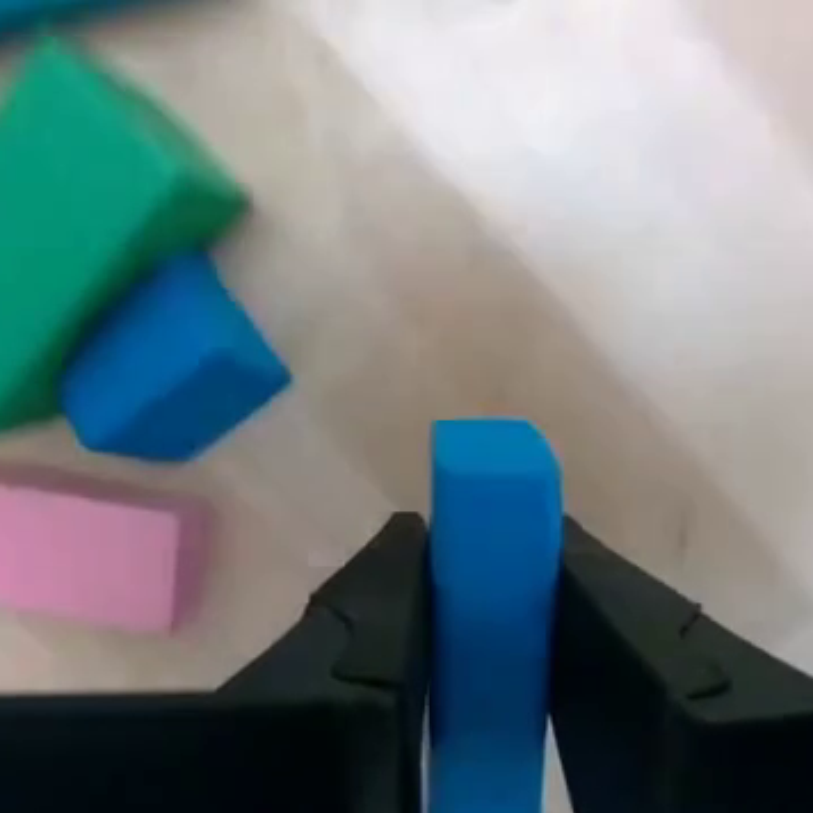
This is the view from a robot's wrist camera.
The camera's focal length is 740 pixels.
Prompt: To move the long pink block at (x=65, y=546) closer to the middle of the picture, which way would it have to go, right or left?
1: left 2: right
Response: 2

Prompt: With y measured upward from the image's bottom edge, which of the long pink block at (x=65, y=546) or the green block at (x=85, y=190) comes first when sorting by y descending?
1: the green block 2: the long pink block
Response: 1

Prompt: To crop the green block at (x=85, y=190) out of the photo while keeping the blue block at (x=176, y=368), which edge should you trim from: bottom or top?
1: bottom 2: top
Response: 2

